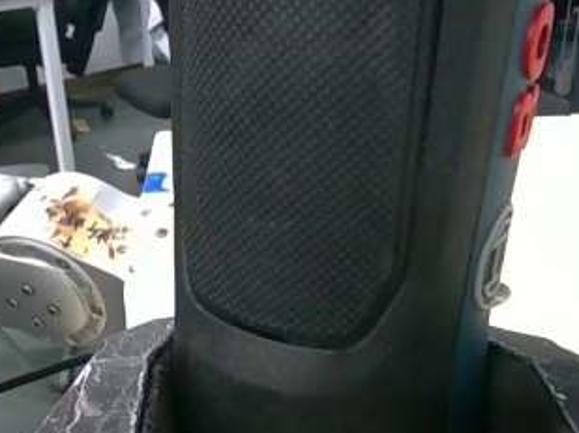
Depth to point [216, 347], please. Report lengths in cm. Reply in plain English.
Seen from the camera, point [216, 347] lies at a depth of 7.4 cm.
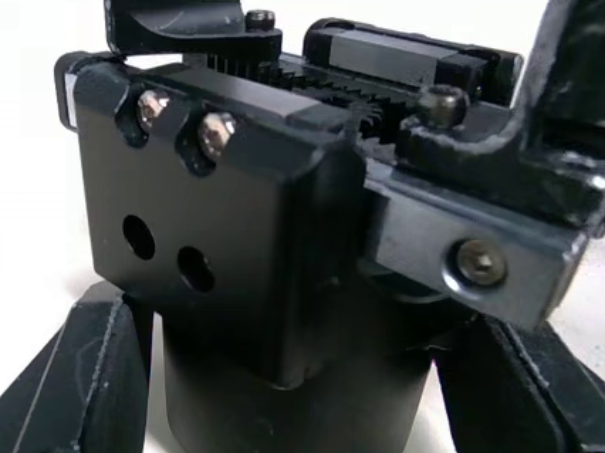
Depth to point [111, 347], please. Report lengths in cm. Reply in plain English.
Seen from the camera, point [111, 347] lies at a depth of 6.8 cm.
